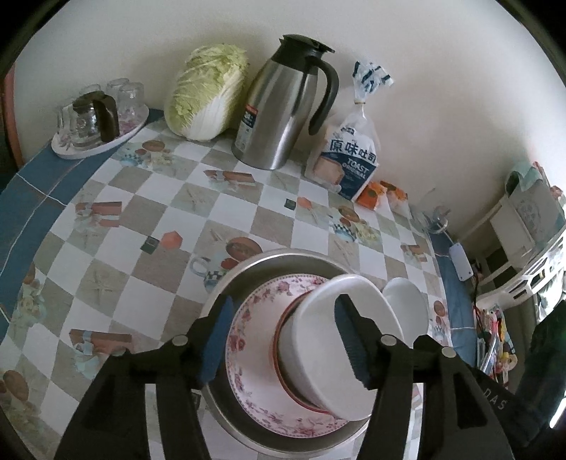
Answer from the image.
Prompt: What's the camera's distance to pixel (253, 170) (centimetres)?
Response: 41.7 centimetres

Prompt: Is pixel (374, 319) less than 10 centimetres away from where the picture was taken? Yes or no?
Response: no

Prompt: What depth does the camera see pixel (217, 266) at (centimetres)?
Response: 27.8 centimetres

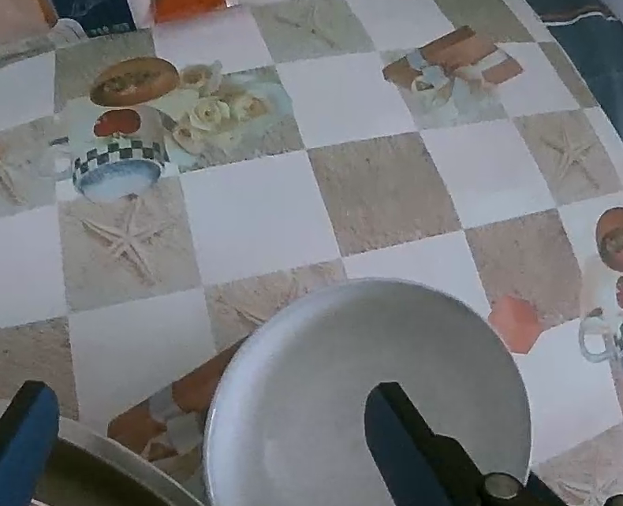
Prompt: What's the camera's distance to pixel (473, 479) (centimetres)?
Response: 7.9 centimetres

Prompt: Is pixel (378, 264) less than 30 centimetres away from where the picture was taken? Yes or no?
Response: yes

Prompt: What depth does the camera see pixel (448, 36) at (centimetres)?
Response: 29.9 centimetres

